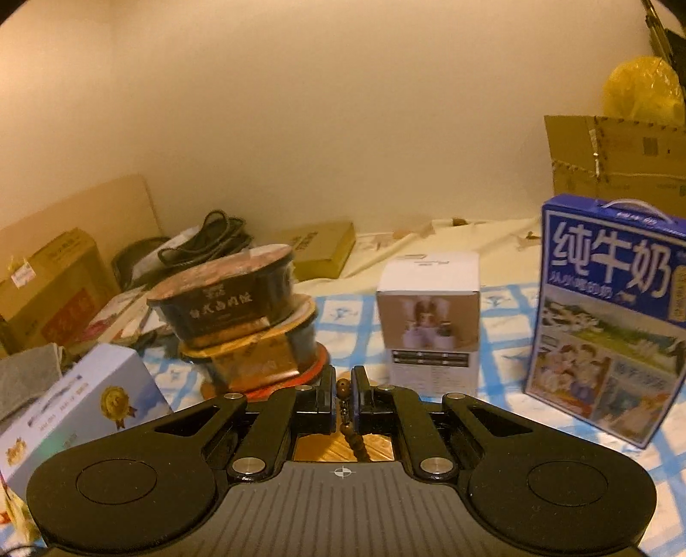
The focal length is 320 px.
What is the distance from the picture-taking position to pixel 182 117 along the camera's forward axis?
106.7 centimetres

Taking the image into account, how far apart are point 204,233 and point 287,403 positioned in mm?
1186

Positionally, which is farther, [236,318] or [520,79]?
[520,79]

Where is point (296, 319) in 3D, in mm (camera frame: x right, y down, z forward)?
(-61, 30, 417)

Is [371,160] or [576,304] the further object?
[371,160]

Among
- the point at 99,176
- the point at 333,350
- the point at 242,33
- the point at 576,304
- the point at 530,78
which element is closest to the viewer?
the point at 576,304

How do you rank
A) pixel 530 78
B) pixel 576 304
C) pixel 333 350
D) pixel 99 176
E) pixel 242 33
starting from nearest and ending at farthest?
pixel 576 304
pixel 333 350
pixel 530 78
pixel 242 33
pixel 99 176

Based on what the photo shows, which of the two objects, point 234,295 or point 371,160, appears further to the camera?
point 371,160

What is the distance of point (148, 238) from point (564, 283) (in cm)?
147.8

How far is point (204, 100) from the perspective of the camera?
3.379ft

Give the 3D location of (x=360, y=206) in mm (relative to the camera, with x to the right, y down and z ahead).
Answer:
(68, -339, 1172)

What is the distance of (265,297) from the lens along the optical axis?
389mm

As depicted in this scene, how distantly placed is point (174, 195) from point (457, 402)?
4.840 feet

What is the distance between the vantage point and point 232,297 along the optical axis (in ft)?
1.215

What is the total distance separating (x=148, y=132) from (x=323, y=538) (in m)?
1.577

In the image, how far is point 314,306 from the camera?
1.461ft

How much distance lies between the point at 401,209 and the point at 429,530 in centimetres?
118.7

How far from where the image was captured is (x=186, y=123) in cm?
107.9

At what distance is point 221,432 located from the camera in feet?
0.228

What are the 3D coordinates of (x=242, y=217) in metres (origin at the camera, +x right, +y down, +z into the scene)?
(-0.412, -0.326, 1.253)

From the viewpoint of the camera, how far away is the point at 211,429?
6.8 cm

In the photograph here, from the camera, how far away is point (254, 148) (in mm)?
1111

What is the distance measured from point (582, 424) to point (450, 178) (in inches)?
37.67
